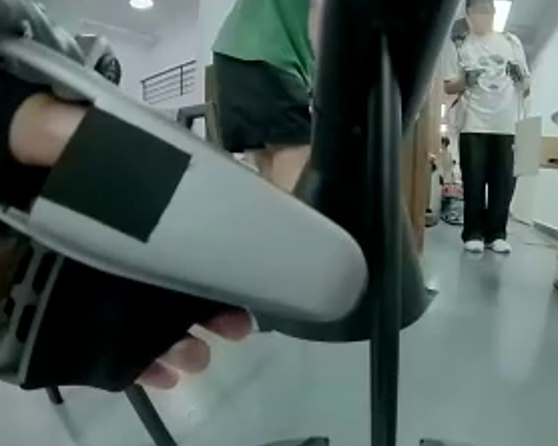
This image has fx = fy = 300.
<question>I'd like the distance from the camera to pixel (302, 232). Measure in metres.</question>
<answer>approximately 0.069 metres</answer>
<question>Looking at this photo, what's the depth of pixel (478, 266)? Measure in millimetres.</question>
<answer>approximately 1327 millimetres</answer>
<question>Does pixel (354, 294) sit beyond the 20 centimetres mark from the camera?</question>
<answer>no</answer>
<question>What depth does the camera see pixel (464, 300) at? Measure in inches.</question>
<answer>approximately 35.7 inches</answer>
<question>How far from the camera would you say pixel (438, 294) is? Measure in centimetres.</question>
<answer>approximately 99.3 centimetres</answer>
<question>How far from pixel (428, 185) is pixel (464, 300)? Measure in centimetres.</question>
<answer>approximately 93.6 centimetres</answer>
